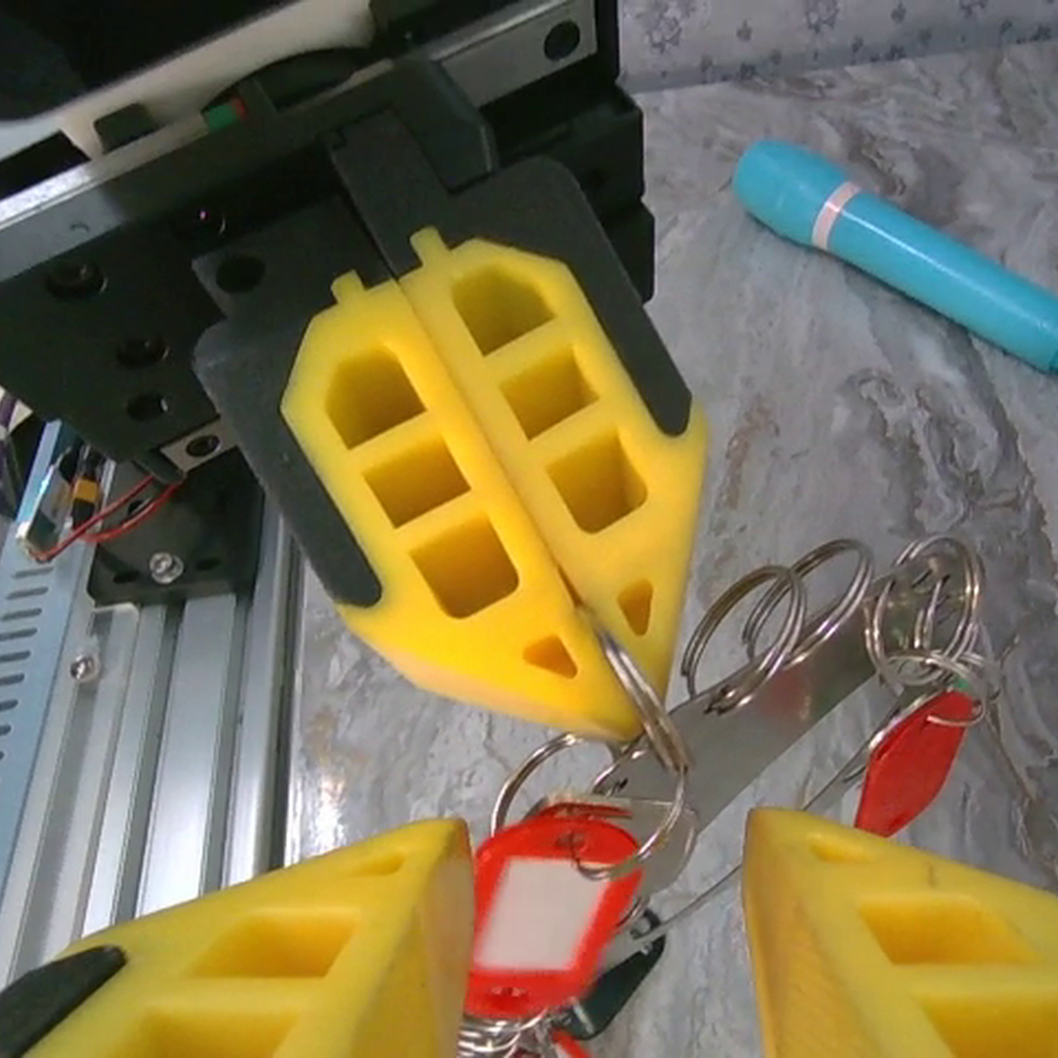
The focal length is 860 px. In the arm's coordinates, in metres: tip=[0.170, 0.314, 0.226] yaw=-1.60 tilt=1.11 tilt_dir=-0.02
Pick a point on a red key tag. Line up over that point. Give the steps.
Red key tag: pixel (545, 920)
Going straight down, the gripper lands at: (616, 922)
Error right in the image ≈ -0.010 m
Error up in the image ≈ 0.001 m
Image right, in the arm's axes = (cos(yaw), sin(yaw)) = (cos(-1.60), sin(-1.60)) = (-0.029, -1.000)
Image up, in the arm's axes = (-sin(yaw), cos(yaw)) = (1.000, -0.029)
Move = error right × image right + error up × image up = -0.010 × (-0.029, -1.000) + 0.001 × (1.000, -0.029) = (0.001, 0.010) m
Goal = tip + move = (0.170, 0.314) + (0.001, 0.010) = (0.171, 0.324) m
Distance to move = √(0.001² + 0.010²) = 0.010 m
Lined up before moving (within 0.02 m)? 0.010 < 0.02, so yes
